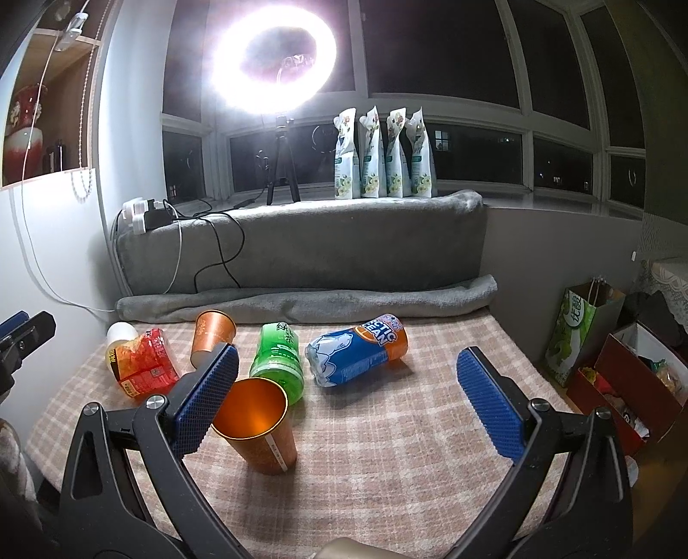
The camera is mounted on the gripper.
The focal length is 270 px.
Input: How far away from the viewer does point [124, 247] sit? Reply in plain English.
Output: From the lens, point [124, 247] is about 47.8 cm away.
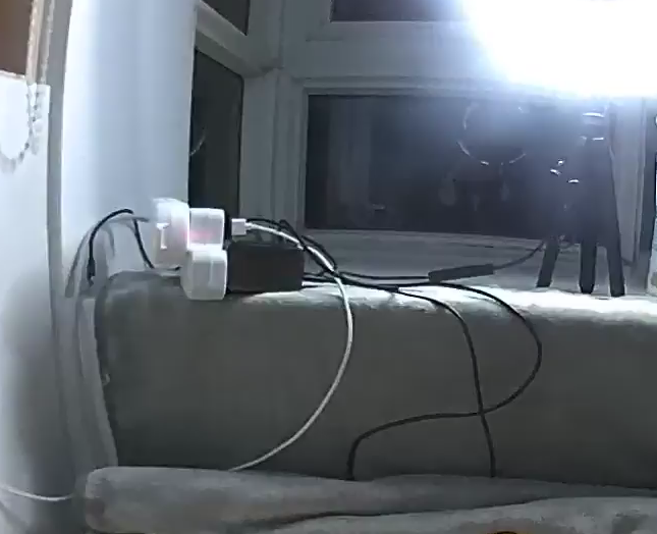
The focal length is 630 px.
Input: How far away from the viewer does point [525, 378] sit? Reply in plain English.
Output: From the lens, point [525, 378] is about 47.2 cm away.
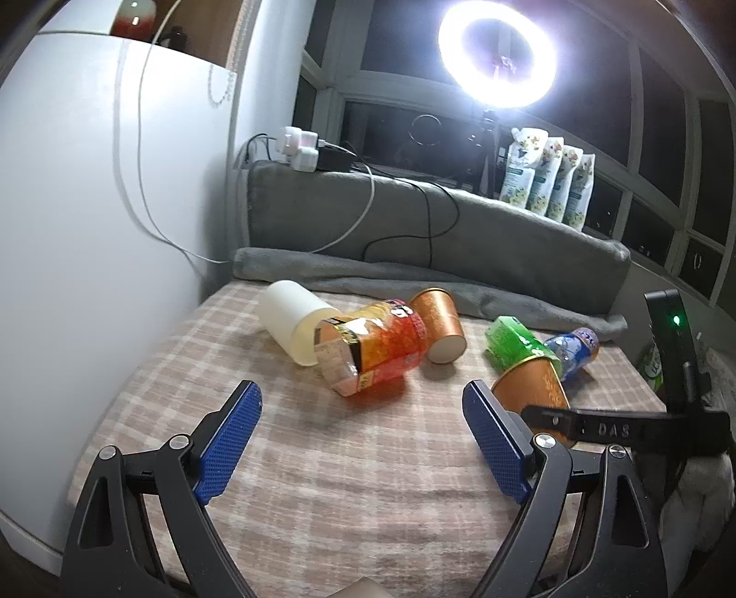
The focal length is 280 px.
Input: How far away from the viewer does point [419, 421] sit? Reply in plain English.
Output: From the lens, point [419, 421] is about 26.6 cm away.
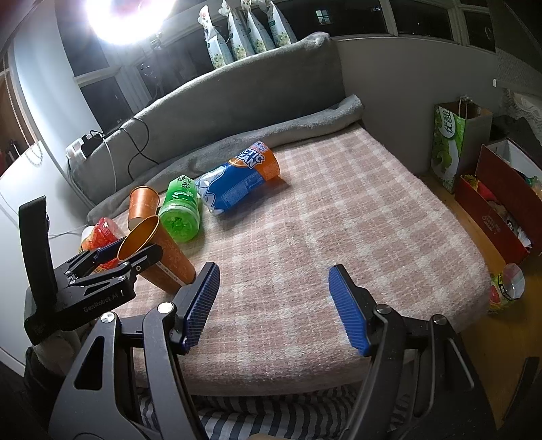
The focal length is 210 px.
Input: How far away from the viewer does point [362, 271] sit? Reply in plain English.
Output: From the lens, point [362, 271] is about 18.4 cm away.
